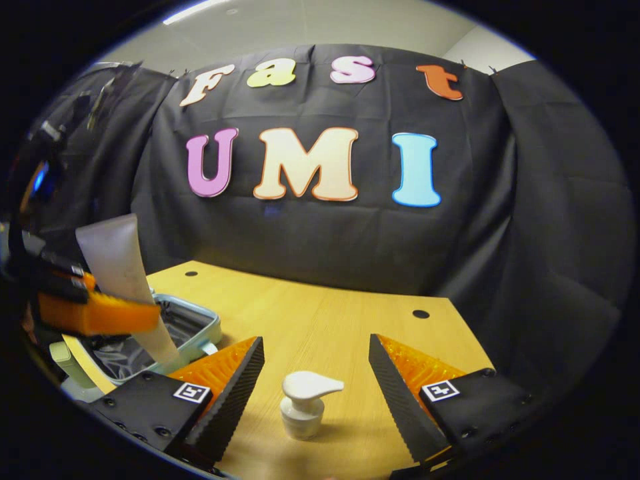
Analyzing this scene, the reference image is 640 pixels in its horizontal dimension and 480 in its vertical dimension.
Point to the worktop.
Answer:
[319,327]

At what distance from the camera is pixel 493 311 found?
640 millimetres

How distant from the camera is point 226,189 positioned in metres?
0.780

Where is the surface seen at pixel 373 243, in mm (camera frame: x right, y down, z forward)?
(187, 14, 725)

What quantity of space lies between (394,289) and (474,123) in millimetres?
904

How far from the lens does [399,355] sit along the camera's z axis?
0.363 feet

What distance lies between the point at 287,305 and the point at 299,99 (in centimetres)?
90.1

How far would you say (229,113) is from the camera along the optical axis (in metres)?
0.744

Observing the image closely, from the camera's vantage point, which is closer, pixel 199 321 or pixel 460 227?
pixel 199 321

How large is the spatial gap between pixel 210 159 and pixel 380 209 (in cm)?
73.7

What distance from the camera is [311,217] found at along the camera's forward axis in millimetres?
751

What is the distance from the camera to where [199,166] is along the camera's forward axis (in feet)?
2.550

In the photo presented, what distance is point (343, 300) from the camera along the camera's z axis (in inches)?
26.31

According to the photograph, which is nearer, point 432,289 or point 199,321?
point 199,321

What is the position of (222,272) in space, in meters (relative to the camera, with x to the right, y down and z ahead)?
(-0.404, 0.150, 0.807)

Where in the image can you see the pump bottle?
(303, 403)

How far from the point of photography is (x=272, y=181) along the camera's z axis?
0.752 meters

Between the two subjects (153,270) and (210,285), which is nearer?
(210,285)

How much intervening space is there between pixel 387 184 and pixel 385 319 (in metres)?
0.503
